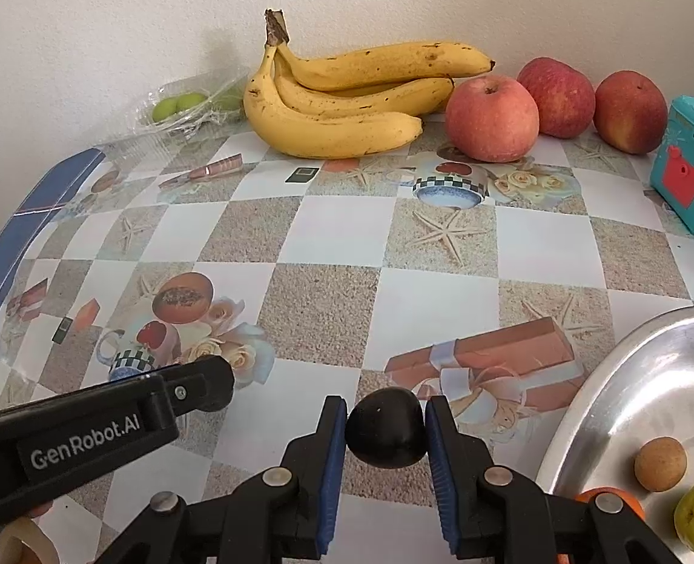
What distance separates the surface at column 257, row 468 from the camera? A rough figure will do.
I'd estimate 16 cm.
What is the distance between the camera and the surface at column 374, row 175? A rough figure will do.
About 27 cm.
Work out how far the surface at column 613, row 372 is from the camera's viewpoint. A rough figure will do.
The camera is 12 cm from the surface at column 613, row 372.
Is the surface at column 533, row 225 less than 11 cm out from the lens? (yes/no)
No.
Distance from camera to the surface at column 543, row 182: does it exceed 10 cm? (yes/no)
Yes.
